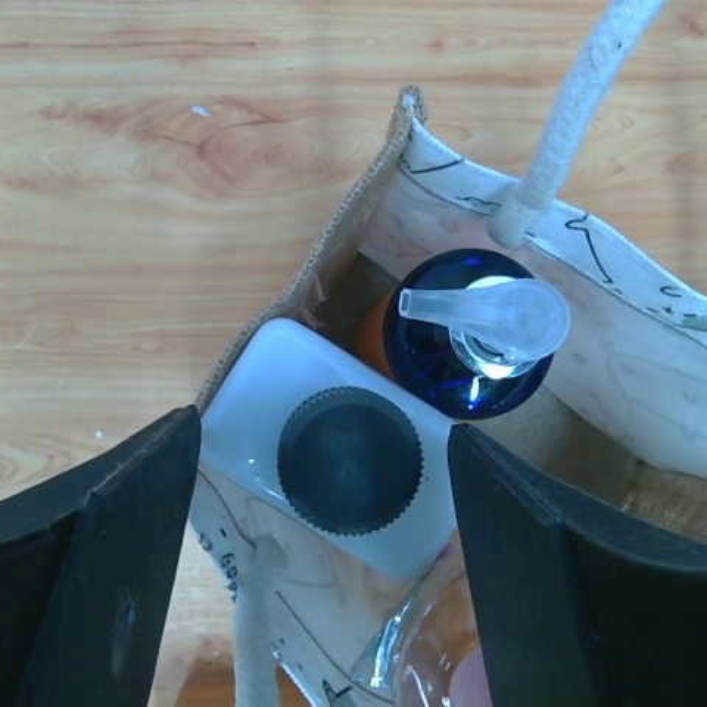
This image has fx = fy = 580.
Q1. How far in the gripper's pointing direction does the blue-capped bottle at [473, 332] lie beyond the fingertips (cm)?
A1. 1.3

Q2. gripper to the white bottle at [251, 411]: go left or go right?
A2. left

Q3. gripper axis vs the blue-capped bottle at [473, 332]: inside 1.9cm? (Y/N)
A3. N

